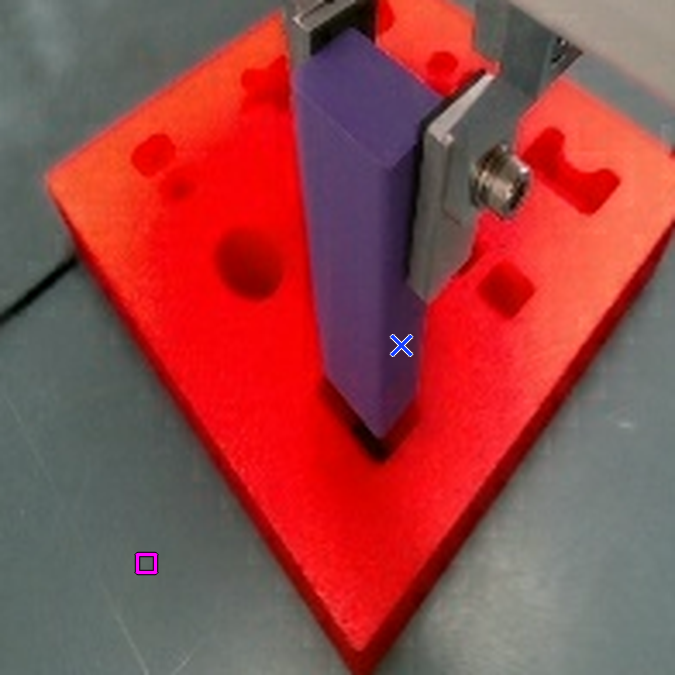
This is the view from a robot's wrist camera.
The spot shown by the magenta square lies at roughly 0.235 m from the camera.
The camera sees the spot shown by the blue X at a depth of 0.151 m.
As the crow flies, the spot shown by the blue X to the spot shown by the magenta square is 0.149 m.
